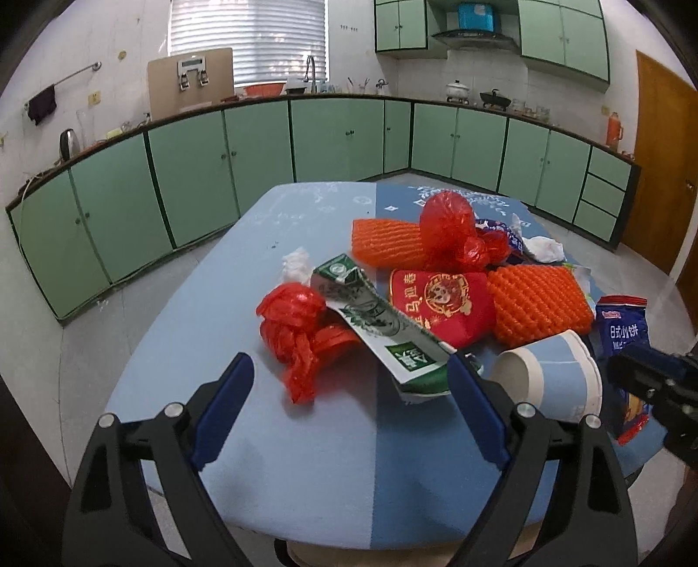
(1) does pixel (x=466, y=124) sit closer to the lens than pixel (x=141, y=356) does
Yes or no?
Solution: no
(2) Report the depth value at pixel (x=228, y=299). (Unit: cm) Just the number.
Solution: 25.4
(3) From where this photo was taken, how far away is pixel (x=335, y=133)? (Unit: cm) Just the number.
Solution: 169.9
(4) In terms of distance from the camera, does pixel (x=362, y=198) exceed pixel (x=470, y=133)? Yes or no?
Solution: no
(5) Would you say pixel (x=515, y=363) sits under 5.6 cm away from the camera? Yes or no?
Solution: no
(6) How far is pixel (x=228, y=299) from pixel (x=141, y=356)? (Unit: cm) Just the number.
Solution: 11.1
